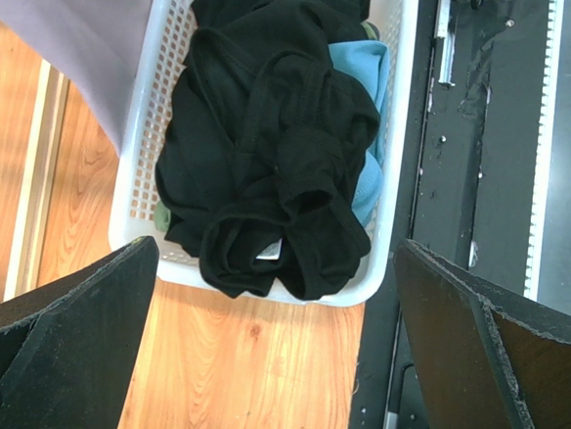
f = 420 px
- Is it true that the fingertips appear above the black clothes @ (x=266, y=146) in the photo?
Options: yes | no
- no
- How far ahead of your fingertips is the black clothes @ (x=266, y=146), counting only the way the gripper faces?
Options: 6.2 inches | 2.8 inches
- 6.2 inches
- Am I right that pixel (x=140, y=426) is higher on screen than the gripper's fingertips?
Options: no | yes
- no
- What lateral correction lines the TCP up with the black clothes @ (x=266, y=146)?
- Left 0.4 inches
